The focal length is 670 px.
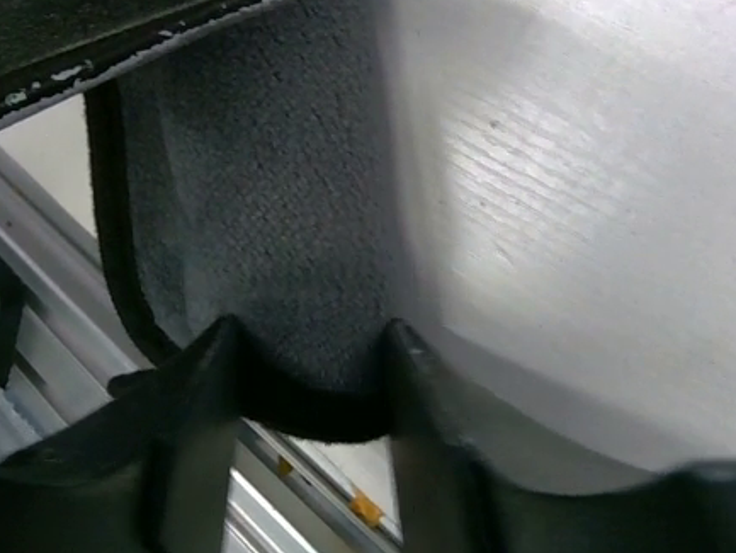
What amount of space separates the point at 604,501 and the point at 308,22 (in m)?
0.119

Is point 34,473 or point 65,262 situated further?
point 65,262

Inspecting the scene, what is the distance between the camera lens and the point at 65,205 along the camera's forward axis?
0.225 metres

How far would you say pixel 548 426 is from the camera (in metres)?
0.144

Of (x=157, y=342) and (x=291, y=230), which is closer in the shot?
(x=291, y=230)

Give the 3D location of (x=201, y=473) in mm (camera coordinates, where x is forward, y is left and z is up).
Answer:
(95, 24, -28)

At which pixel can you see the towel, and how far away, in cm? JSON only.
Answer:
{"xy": [254, 176], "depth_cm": 14.3}

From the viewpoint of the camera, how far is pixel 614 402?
0.445 ft

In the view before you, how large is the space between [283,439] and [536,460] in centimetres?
12.6

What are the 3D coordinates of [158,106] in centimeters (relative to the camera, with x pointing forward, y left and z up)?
(14.9, 4.8, 3.9)

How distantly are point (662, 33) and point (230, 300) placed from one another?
3.92 inches

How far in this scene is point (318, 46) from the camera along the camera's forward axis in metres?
0.139

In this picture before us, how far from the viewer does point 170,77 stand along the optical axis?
0.474ft

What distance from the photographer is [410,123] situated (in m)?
0.147

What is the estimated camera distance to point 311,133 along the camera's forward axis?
0.464 ft

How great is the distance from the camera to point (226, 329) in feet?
0.432

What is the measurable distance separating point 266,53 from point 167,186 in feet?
0.132

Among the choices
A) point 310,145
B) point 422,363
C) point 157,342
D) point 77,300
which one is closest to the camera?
point 422,363
